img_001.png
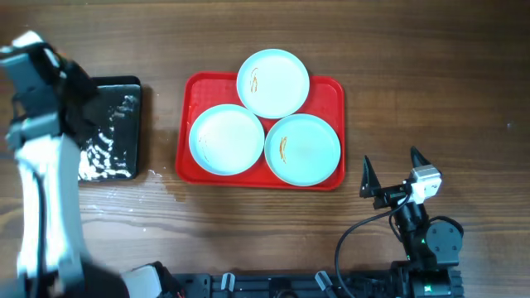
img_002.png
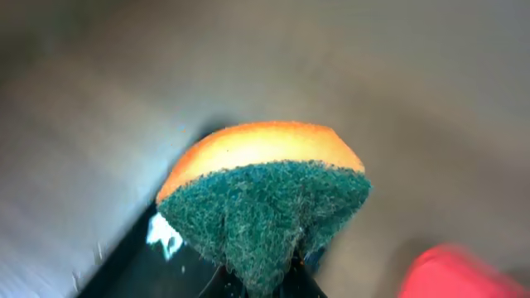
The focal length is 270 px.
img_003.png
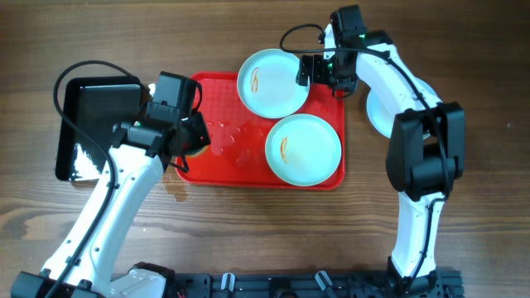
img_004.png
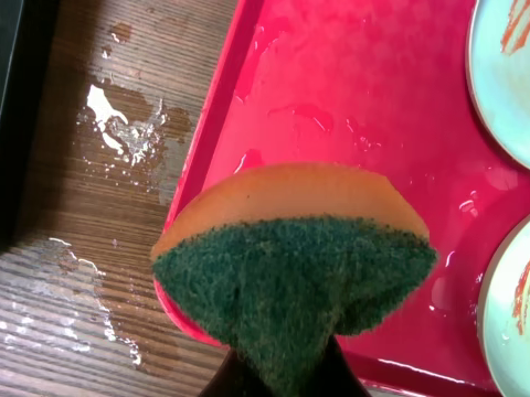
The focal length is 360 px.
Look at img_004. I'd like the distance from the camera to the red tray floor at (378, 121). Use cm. 24.0 cm
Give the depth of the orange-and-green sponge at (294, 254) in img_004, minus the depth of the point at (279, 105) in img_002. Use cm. -31.4 cm
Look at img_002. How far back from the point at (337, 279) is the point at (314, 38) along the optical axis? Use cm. 13.1 cm
